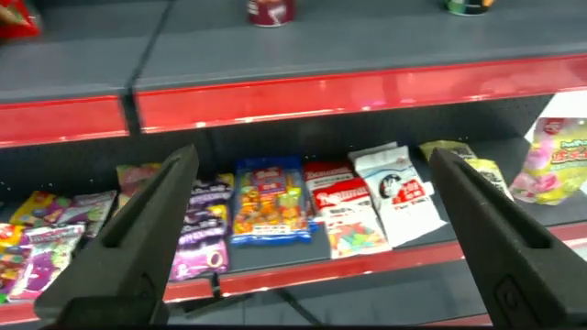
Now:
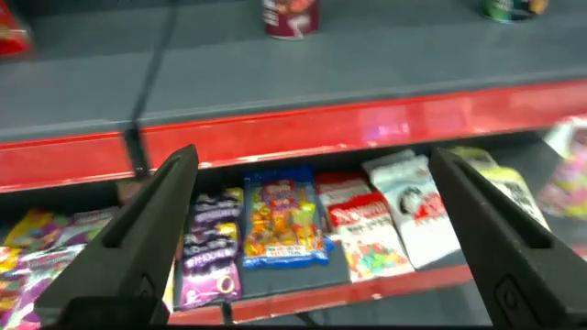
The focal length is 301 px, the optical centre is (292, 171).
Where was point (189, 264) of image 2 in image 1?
[181, 241]
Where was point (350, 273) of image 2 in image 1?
[331, 251]
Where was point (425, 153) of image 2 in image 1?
[408, 144]
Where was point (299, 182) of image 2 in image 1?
[287, 169]
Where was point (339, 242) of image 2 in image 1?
[322, 223]
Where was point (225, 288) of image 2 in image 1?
[214, 262]
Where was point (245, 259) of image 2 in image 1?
[233, 237]
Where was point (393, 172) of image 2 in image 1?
[375, 161]
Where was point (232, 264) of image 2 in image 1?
[221, 241]
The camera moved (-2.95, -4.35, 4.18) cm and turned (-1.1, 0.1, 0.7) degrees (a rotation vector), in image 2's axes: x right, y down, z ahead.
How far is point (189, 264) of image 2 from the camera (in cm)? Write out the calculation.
Same point in image 1: (181, 241)
Lens distortion: small
Corrected for the turn = (181, 241) rotated by (1.1, -0.1, -0.7) degrees = (182, 236)
Shift in y = 236 - 264 = -28 px
Pixels from centre = 236 - 171 = 65 px
Depth = (focal length × move down - pixels from centre × move ahead) / shift = (301 × (-4.35) - 65 × 4.18) / (-28) = (-1309.35 - 271.7) / (-28) = -1581.05 / (-28) = 56.5 cm
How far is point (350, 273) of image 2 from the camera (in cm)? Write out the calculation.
Same point in image 1: (331, 251)
Lens distortion: small
Corrected for the turn = (331, 251) rotated by (1.1, -0.1, -0.7) degrees = (331, 244)
Shift in y = 244 - 273 = -29 px
Pixels from centre = 244 - 171 = 73 px
Depth = (focal length × move down - pixels from centre × move ahead) / shift = (301 × (-4.35) - 73 × 4.18) / (-29) = (-1309.35 - 305.14) / (-29) = -1614.49 / (-29) = 55.7 cm
